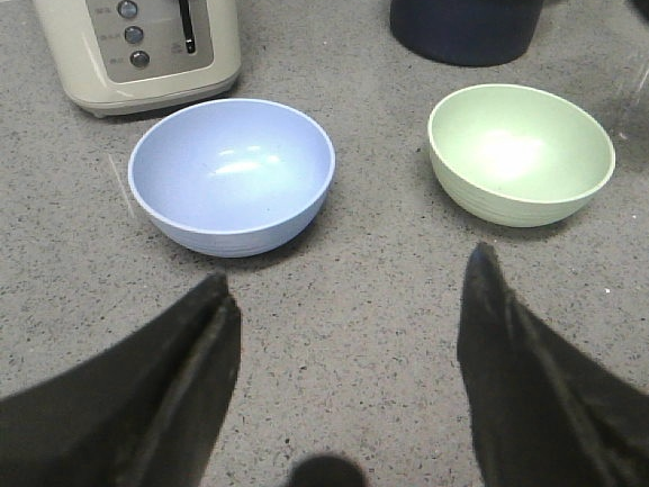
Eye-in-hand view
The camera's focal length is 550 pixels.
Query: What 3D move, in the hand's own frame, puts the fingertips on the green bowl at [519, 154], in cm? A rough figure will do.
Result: The TCP reaches the green bowl at [519, 154] after a tool-frame translation of 14 centimetres to the right, 6 centimetres down and 34 centimetres forward.
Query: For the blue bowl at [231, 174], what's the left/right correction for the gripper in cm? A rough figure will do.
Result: The side-to-side move that centers the gripper on the blue bowl at [231, 174] is 9 centimetres to the left.
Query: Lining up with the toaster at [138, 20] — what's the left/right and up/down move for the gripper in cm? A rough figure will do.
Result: To face the toaster at [138, 20] head-on, the hand should translate 16 centimetres to the left and 5 centimetres up.
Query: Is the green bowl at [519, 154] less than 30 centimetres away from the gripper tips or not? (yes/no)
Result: No.
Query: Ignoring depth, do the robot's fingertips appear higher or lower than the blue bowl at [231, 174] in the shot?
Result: The robot's fingertips are lower in the shot.
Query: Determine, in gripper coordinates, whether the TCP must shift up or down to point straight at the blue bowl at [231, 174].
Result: In the gripper's own frame, the vertical direction toward the blue bowl at [231, 174] is down.
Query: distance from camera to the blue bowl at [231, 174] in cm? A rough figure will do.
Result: The camera sees the blue bowl at [231, 174] at a depth of 42 centimetres.
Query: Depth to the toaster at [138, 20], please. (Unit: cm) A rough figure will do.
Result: The camera is separated from the toaster at [138, 20] by 41 centimetres.
